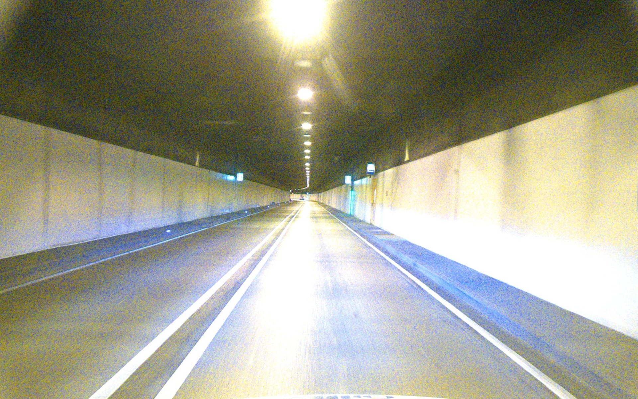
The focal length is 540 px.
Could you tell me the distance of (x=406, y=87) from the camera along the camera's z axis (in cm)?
1733

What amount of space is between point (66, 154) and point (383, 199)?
15482mm

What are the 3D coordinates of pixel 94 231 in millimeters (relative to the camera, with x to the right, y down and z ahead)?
(-6453, 945, 15046)

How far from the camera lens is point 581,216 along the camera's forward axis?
6.99m

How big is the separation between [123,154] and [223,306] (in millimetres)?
11255

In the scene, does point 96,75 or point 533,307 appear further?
point 96,75

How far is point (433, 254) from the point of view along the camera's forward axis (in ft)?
44.9

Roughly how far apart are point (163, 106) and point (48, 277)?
493 inches

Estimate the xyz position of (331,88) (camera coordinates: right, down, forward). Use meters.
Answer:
(0.24, -3.37, 17.65)

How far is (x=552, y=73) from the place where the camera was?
7.99 metres

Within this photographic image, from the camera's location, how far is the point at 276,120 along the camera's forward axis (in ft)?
83.4

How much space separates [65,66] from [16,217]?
3.88 metres

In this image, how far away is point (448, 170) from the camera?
45.0 ft

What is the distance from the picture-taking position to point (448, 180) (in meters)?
13.7

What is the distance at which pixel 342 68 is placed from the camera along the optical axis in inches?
582

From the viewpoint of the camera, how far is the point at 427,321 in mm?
6796

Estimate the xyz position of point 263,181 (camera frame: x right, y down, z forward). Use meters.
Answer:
(-7.85, -1.81, 69.60)

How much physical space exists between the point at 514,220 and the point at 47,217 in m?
10.1

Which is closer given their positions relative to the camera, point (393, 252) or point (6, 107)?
point (6, 107)

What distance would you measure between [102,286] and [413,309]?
5.26 m

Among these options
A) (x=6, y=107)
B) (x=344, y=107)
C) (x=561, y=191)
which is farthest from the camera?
(x=344, y=107)

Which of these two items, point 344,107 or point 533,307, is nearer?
point 533,307

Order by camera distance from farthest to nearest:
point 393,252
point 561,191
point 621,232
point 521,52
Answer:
point 393,252, point 521,52, point 561,191, point 621,232
